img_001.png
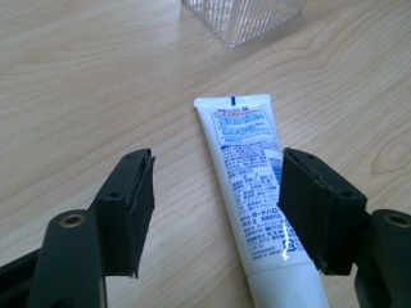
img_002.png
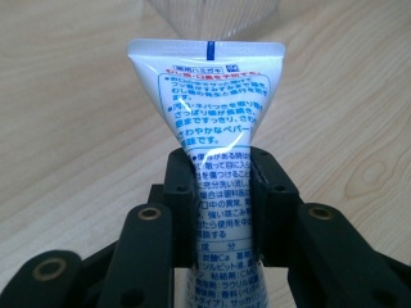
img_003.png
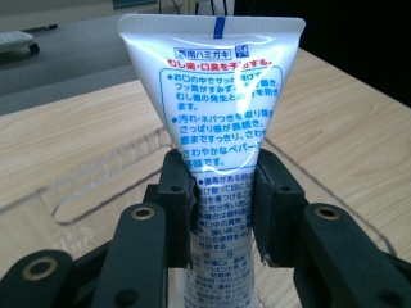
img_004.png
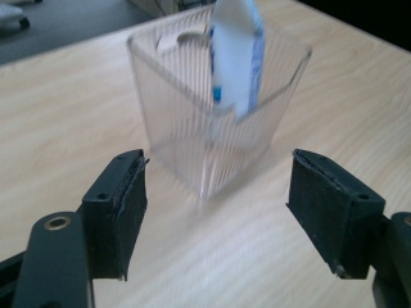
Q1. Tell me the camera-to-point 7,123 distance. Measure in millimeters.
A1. approximately 286 mm

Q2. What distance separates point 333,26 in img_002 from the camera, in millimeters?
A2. approximately 263 mm

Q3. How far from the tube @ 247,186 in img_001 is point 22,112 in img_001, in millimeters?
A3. approximately 177 mm

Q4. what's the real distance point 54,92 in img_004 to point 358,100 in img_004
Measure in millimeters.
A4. approximately 370 mm

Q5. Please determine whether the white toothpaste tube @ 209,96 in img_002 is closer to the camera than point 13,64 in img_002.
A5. yes

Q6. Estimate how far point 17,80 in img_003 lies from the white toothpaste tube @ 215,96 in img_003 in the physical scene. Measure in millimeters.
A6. approximately 1694 mm

